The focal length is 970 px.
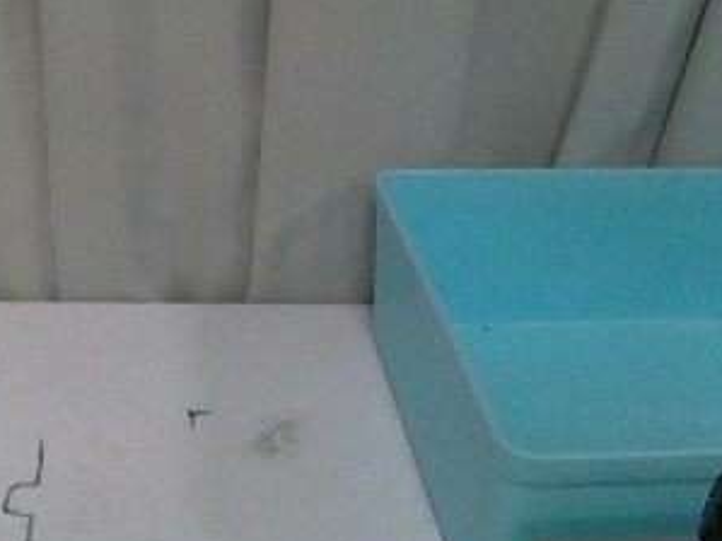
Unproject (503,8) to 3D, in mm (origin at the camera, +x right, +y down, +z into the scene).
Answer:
(72, -137, 521)

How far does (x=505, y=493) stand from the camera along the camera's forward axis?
0.363 meters

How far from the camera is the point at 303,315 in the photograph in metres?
0.592

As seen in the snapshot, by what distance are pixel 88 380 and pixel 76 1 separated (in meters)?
0.202

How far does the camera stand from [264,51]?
505mm

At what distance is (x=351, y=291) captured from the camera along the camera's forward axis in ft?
1.969

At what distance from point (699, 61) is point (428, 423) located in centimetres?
25.0

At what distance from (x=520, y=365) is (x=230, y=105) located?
0.723 feet

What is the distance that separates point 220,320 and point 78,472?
150 mm

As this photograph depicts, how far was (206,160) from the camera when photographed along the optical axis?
1.751 feet

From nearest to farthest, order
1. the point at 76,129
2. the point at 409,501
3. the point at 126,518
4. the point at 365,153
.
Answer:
the point at 126,518, the point at 409,501, the point at 76,129, the point at 365,153

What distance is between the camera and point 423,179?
0.541 m

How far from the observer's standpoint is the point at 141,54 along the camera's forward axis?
488 mm

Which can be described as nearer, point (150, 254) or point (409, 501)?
point (409, 501)

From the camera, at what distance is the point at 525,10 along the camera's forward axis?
0.524 m

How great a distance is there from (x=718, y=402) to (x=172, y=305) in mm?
312

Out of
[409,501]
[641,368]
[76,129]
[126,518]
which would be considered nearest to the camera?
[126,518]

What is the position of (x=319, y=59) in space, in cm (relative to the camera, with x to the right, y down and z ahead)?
(-2.2, -10.8, 49.9)

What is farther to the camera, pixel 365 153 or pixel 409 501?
pixel 365 153

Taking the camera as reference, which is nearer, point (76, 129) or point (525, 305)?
point (76, 129)

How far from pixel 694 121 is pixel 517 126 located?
3.74 inches

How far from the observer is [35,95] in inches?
19.49

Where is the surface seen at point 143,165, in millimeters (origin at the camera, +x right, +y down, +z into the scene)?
(-121, -59, 527)
